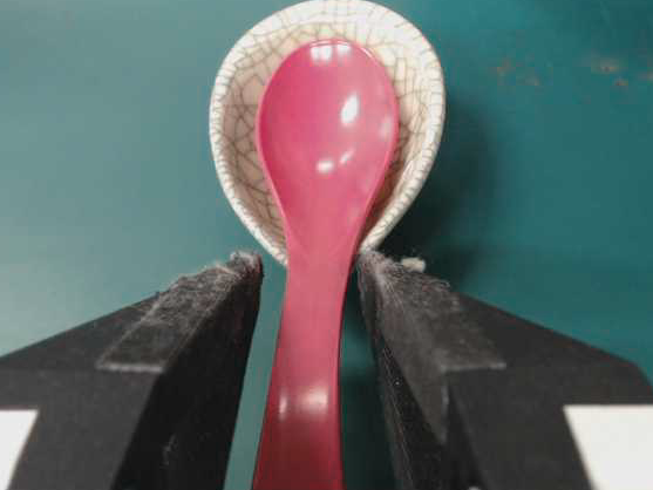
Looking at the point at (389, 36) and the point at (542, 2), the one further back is the point at (542, 2).
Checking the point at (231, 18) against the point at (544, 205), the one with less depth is the point at (544, 205).
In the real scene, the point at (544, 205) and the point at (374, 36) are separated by 6.6 cm, point to point.
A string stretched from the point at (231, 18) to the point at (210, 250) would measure 9.4 cm.
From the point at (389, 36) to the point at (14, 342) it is 12.9 cm.
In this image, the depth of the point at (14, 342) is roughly 20.0 cm.
